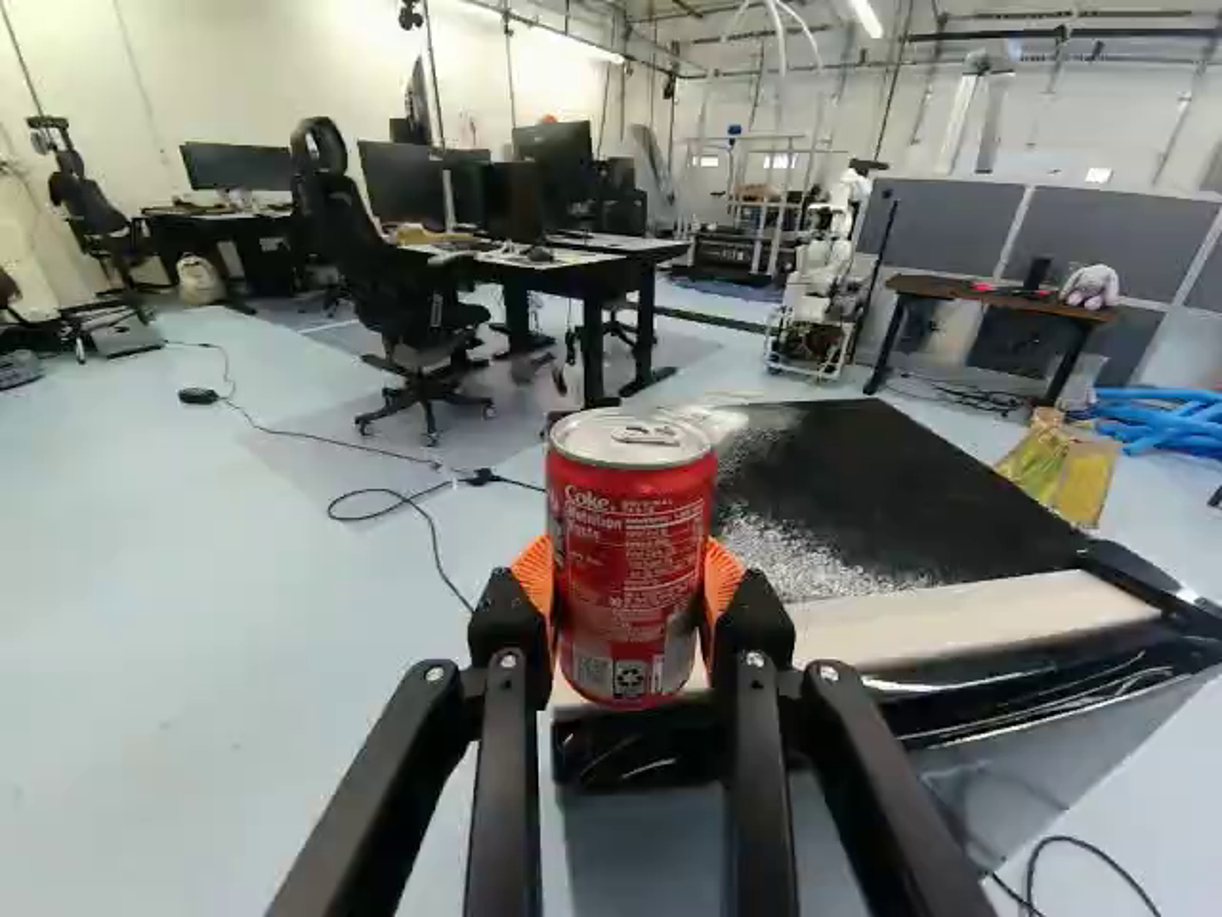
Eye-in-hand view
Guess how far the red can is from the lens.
142 mm
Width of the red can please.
49 mm
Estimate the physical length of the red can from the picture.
107 mm
